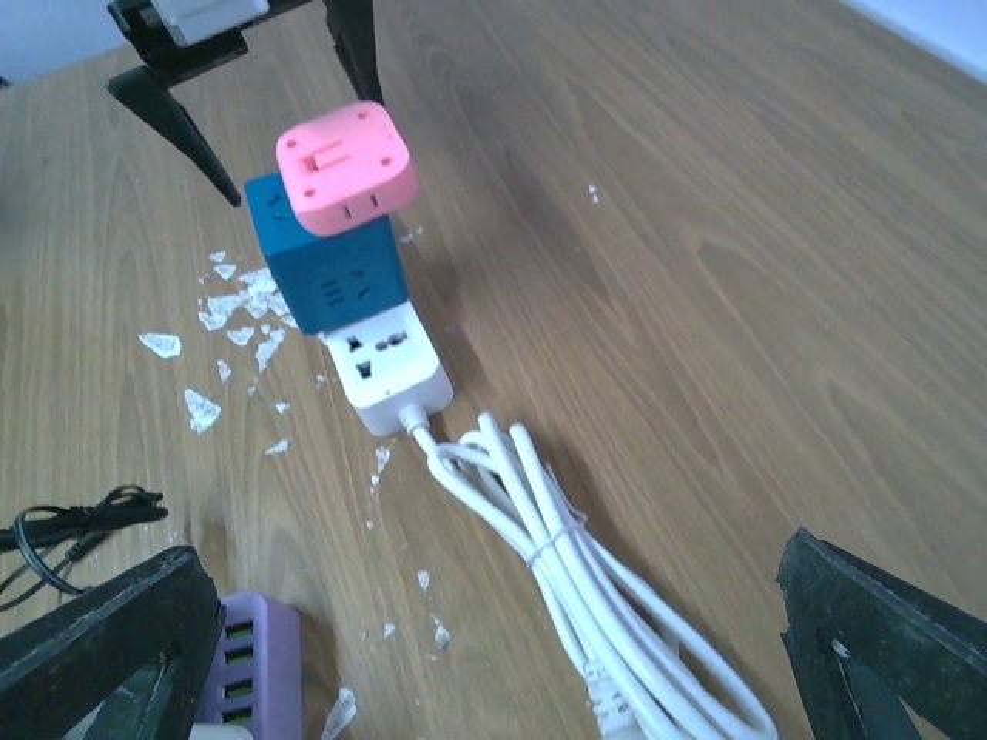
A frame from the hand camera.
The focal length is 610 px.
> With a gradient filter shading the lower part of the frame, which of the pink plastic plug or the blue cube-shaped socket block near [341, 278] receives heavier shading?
the blue cube-shaped socket block
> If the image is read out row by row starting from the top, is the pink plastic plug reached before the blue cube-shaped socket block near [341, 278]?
yes
